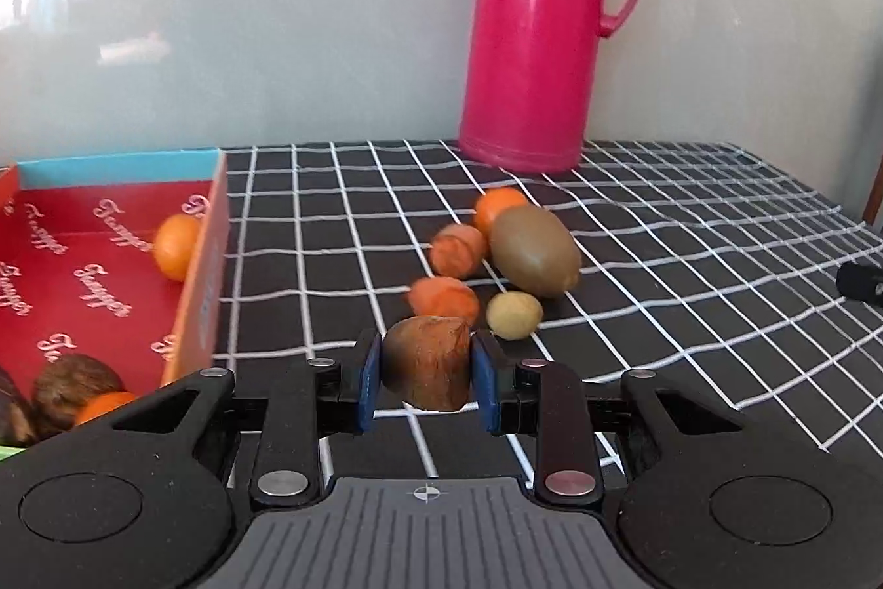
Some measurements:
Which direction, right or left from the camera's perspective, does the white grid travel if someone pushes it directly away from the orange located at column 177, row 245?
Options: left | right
right
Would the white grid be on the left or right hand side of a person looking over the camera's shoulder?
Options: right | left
right
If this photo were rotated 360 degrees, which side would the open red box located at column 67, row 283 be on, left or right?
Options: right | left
left
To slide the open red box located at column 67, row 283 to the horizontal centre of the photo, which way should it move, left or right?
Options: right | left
right
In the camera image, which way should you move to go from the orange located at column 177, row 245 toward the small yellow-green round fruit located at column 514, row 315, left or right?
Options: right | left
right
